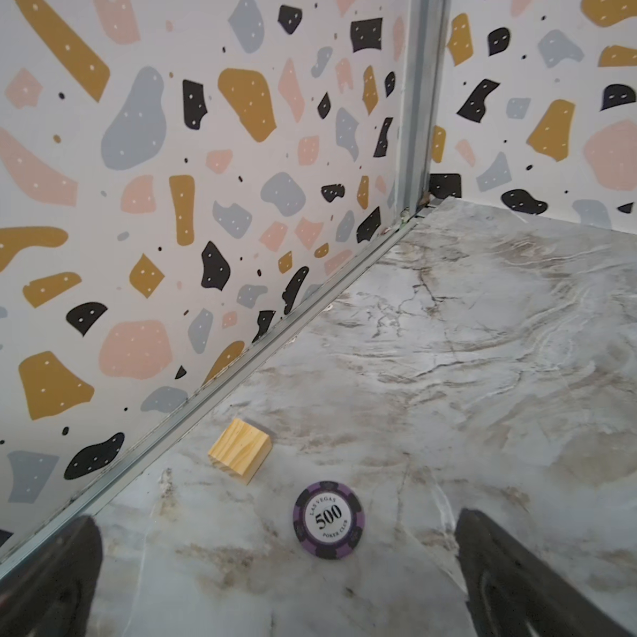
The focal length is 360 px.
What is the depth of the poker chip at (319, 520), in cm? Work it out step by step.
Real span ≈ 4.0 cm
Edges: (293, 520), (364, 520)
Span in pixels = 364 − 293 = 71 px
Distance from the camera = focal length × real span / span in pixels = 360 × 4.0 / 71 = 20.3 cm
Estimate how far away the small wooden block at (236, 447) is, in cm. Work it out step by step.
Real span ≈ 3.2 cm
Edges: (220, 436), (261, 463)
Span in pixels = √((261 − 220)² + (463 − 436)²) = 49 px
Distance from the camera = focal length × real span / span in pixels = 360 × 3.2 / 49 = 23.5 cm
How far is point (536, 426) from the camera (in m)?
0.23
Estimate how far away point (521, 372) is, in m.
0.26
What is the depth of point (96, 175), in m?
0.23
